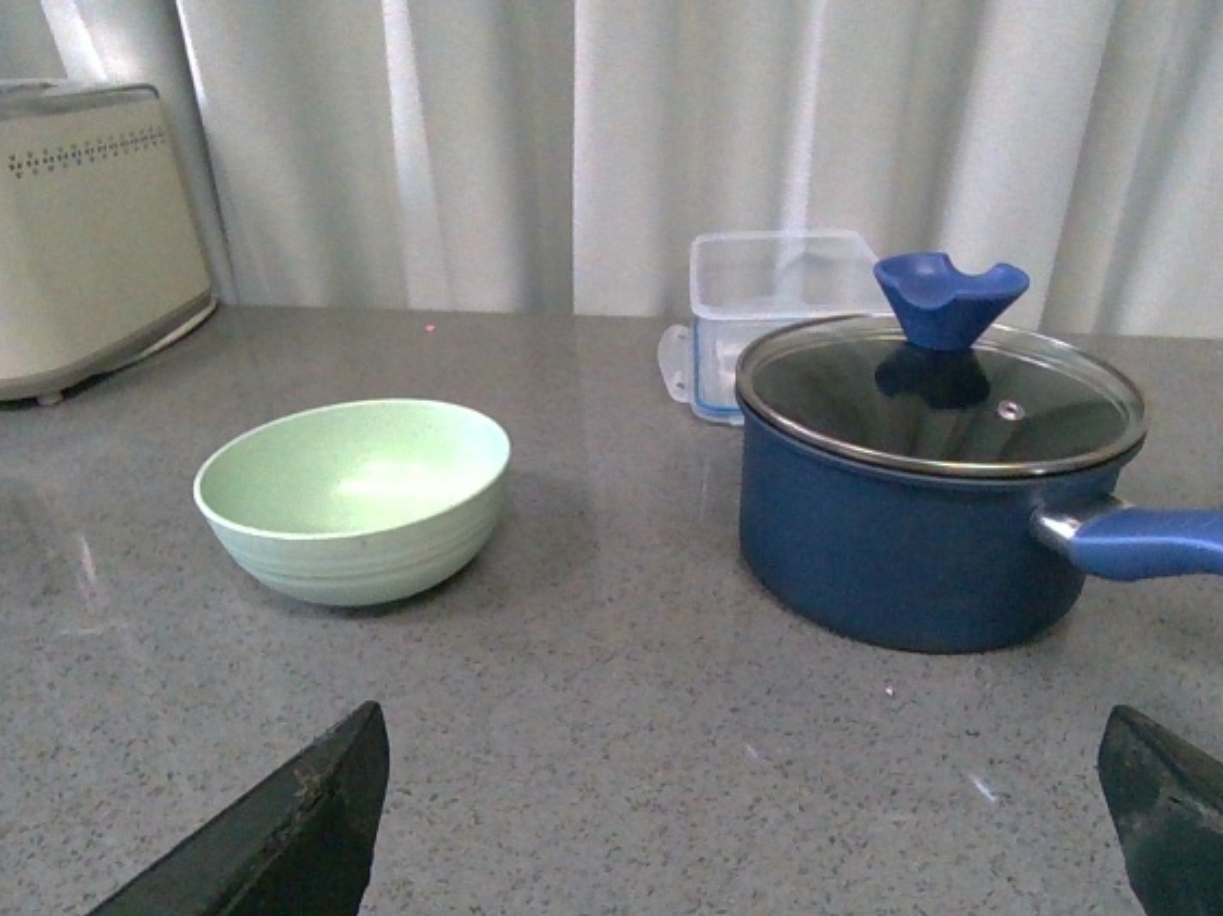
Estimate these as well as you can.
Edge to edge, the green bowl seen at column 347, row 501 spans 126 millimetres.
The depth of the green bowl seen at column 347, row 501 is 435 millimetres.
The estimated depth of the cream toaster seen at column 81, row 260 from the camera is 587 millimetres.
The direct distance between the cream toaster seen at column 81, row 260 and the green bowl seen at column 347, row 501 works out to 329 millimetres.
